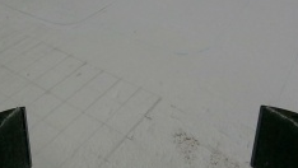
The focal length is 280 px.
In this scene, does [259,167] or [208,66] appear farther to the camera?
[208,66]

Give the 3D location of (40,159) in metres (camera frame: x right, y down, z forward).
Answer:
(-0.070, 0.049, 0.167)

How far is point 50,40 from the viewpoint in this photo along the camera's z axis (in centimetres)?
27.4

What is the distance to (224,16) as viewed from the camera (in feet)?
1.085

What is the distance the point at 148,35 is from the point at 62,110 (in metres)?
0.130

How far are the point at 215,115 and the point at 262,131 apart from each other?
0.112 meters

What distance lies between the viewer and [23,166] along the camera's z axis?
9.0cm

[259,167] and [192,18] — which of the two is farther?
[192,18]

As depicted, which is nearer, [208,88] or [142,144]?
[142,144]

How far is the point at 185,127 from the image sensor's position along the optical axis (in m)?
0.200

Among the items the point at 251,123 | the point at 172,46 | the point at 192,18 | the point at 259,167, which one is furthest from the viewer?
the point at 192,18

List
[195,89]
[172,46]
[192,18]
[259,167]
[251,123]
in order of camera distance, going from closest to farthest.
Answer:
[259,167], [251,123], [195,89], [172,46], [192,18]

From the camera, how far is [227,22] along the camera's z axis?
32.3 centimetres

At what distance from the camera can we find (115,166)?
0.558 ft

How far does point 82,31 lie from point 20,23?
71 mm

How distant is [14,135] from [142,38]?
21.4cm

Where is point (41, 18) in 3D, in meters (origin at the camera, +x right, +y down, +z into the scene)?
(-0.121, -0.074, 0.306)

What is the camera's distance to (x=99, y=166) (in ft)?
0.554

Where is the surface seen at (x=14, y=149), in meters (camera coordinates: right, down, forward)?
(-0.043, 0.021, 0.083)

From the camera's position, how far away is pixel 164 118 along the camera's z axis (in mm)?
204

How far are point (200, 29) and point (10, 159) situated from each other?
25.9 centimetres

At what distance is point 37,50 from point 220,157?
189 millimetres

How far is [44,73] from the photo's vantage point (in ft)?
0.768
